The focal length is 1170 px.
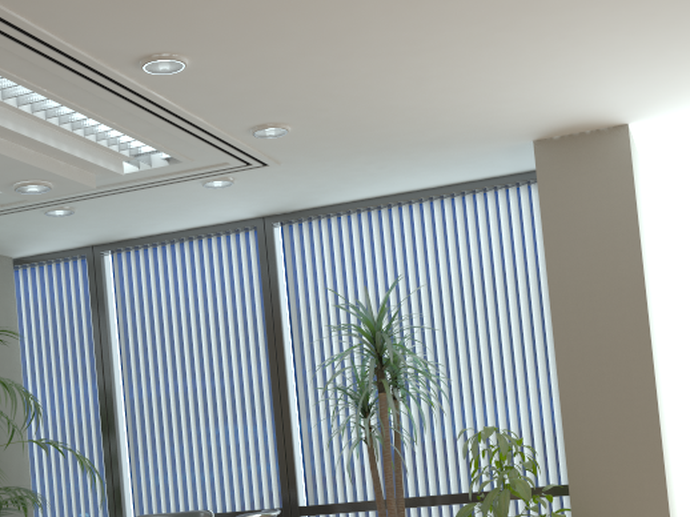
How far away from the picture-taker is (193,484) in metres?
9.29

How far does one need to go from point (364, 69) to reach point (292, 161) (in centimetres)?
171

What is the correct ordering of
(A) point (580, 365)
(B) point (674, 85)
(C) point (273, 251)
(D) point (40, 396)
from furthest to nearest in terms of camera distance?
(D) point (40, 396) > (C) point (273, 251) > (A) point (580, 365) > (B) point (674, 85)

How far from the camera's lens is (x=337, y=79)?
6.16 metres

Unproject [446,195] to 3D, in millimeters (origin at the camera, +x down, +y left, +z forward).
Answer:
(-457, -752, 8823)

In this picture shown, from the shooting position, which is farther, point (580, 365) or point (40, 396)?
point (40, 396)

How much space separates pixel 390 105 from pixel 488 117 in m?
0.73

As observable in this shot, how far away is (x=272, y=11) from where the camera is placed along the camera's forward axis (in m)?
5.20

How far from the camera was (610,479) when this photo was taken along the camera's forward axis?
24.0 ft

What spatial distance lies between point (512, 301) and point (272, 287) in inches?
73.0

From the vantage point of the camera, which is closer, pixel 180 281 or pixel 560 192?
pixel 560 192

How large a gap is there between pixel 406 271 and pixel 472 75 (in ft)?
9.35

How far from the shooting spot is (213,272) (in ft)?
31.1

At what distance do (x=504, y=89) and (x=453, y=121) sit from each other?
581mm

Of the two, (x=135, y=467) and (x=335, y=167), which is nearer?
(x=335, y=167)

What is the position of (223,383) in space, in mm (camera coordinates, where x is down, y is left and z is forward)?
(993, 973, 9327)

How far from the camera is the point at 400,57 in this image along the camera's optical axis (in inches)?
234

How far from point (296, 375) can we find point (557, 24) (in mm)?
4195

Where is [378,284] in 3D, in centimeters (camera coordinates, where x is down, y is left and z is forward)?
(20, -26, 899)

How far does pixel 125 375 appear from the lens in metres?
9.54

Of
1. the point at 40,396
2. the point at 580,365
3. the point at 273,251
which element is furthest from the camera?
the point at 40,396

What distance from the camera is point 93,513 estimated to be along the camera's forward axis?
946 centimetres

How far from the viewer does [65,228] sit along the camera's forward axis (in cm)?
895
